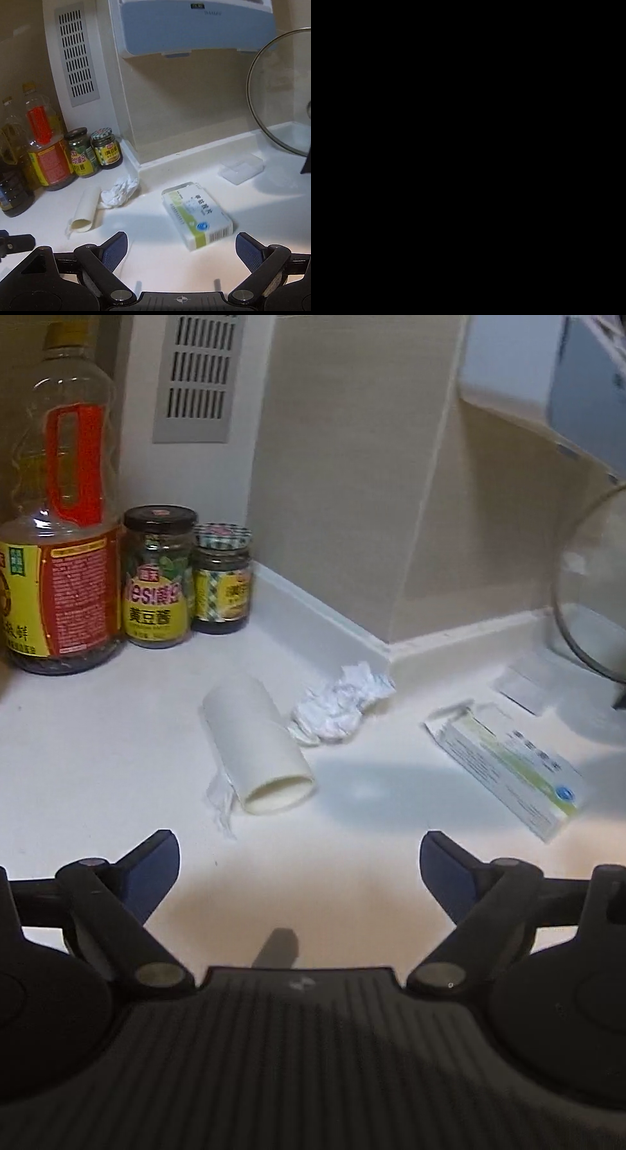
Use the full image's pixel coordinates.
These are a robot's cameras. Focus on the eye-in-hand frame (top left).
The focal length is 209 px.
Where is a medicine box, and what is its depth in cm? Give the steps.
Pixel: (197, 215)
Opposite edges: (175, 226), (216, 202)
Apparent size = √((216 − 175)² + (226 − 202)²) = 48 px
Real size ≈ 7.5 cm
Depth = focal length × real size ÷ apparent size = 209 × 7.5 ÷ 48 = 32.7 cm
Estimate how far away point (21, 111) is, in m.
0.419
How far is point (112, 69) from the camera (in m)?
0.357
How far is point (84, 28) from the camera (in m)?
0.380
